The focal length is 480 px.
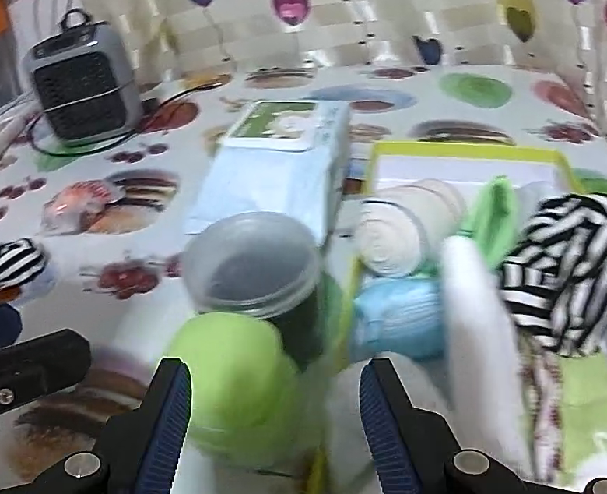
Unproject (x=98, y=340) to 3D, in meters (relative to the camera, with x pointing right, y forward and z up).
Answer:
(-0.129, 0.279, -0.059)

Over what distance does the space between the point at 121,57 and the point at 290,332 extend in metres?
0.384

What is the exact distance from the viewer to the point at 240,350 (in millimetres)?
188

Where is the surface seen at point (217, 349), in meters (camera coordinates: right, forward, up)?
(-0.035, 0.189, -0.042)

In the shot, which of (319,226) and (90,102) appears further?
(90,102)

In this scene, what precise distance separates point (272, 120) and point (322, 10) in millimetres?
357

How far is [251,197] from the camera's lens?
29.9 cm

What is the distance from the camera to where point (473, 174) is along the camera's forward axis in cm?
35.8

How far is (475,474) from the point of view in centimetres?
7.4

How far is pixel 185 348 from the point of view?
0.627ft

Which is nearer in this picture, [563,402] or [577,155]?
[563,402]

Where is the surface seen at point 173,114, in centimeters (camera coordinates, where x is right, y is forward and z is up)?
(-15.4, 54.2, 15.8)

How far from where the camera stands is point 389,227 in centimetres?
24.5

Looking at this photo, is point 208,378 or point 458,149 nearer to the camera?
point 208,378

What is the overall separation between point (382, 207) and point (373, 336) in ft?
0.222

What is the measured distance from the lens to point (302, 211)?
0.291 m

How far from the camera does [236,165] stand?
0.302 meters

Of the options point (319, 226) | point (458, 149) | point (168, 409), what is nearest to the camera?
point (168, 409)

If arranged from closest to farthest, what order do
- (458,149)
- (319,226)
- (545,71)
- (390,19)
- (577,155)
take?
(319,226) < (458,149) < (577,155) < (545,71) < (390,19)

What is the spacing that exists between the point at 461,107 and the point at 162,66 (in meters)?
0.448

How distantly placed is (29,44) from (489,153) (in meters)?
0.798

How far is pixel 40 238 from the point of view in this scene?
0.374 metres

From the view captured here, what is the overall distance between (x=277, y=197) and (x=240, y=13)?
418 mm
